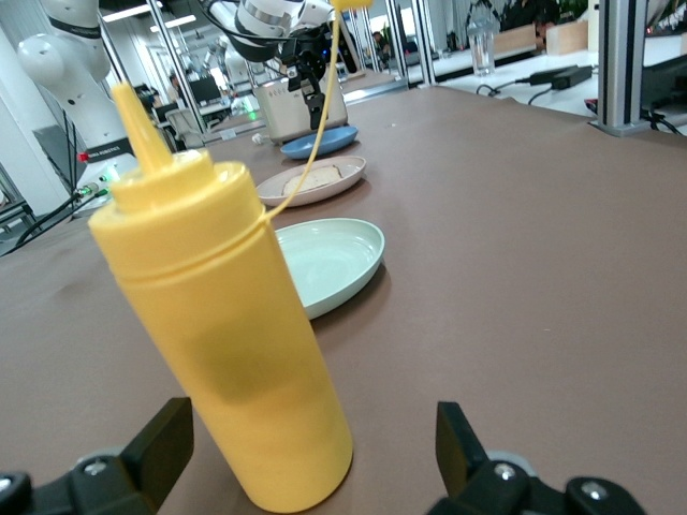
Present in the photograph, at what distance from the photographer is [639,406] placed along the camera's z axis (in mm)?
208

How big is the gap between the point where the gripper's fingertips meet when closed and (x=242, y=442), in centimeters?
4.6

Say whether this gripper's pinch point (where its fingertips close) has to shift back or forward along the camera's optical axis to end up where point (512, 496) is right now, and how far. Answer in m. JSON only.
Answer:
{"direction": "back", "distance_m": 0.068}

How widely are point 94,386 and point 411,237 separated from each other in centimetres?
32.9

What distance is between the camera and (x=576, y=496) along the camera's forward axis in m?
0.09

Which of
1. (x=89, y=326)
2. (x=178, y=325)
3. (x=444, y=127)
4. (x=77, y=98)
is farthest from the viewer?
(x=77, y=98)

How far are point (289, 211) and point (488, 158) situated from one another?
31.8cm

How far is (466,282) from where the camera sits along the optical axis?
1.139ft

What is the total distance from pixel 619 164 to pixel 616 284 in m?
0.26

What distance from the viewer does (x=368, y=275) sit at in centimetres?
35.4

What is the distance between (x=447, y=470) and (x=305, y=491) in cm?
9.6

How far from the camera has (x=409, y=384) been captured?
0.855 ft

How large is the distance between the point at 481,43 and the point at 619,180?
1383 mm

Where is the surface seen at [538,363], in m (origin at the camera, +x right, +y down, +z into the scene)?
(0.116, 0.063, 0.249)

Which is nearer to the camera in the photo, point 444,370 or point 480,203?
point 444,370

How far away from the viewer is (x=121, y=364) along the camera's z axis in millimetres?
370

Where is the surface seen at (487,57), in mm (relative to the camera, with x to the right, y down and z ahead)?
(553, -789, 1609)

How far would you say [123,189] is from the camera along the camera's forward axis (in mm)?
139

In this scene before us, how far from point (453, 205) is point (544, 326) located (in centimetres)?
25.3

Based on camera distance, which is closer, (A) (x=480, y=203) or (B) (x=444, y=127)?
(A) (x=480, y=203)

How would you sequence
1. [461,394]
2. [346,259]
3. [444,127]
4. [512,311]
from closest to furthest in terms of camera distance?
1. [461,394]
2. [512,311]
3. [346,259]
4. [444,127]

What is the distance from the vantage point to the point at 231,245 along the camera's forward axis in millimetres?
144

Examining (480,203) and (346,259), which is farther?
(480,203)

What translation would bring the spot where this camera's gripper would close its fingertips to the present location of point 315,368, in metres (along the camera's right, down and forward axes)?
(-0.003, -0.011, 0.023)

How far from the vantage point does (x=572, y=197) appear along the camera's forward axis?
0.44m

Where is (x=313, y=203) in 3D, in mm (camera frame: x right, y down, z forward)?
(-50, -88, 651)

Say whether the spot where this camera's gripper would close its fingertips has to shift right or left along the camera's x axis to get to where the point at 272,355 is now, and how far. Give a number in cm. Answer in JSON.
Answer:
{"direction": "left", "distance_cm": 1.9}
